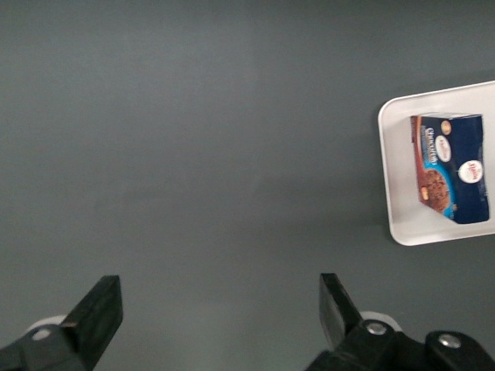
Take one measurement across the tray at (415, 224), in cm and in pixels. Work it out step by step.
Actual size ≈ 24.8 cm
Edge pixels: (447, 89), (463, 237)
Size in pixels = √((463 - 447)² + (237 - 89)²) = 149 px
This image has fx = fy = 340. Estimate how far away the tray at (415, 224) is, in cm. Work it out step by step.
Distance = focal length · actual size / size in pixels = 340 · 24.8 / 149 = 56.6 cm
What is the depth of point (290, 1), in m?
0.52
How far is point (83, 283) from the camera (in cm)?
61.1
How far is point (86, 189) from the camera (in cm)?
57.8
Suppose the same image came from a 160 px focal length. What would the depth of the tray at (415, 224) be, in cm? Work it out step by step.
Distance = focal length · actual size / size in pixels = 160 · 24.8 / 149 = 26.6 cm
